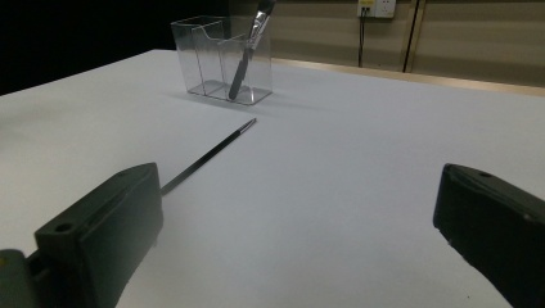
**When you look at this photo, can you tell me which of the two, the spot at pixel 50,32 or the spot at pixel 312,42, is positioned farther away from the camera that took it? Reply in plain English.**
The spot at pixel 312,42, by depth.

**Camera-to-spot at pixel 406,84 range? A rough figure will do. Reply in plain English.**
It's about 408 mm away.

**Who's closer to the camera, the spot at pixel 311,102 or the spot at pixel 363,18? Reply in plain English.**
The spot at pixel 311,102.

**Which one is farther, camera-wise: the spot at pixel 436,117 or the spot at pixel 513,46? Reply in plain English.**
Looks like the spot at pixel 513,46.

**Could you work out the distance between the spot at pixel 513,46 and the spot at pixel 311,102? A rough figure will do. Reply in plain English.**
1351 mm

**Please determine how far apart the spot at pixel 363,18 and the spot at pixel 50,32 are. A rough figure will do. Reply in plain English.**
Around 1299 mm.

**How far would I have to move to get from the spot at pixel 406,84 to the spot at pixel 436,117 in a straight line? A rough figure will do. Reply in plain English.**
roughly 105 mm

